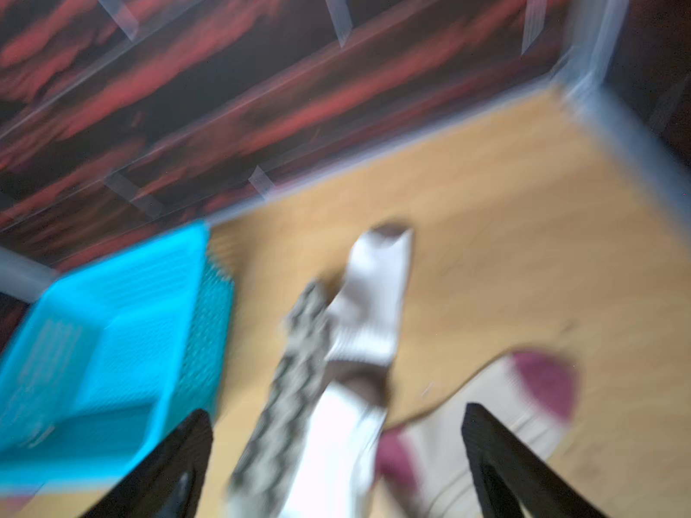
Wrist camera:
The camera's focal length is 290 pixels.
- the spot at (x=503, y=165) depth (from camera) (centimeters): 38
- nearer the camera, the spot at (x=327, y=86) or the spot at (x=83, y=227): spot at (x=327, y=86)
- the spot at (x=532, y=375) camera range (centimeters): 26
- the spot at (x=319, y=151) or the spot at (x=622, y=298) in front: spot at (x=622, y=298)
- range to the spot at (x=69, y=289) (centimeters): 45
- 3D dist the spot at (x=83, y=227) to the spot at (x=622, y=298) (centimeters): 85
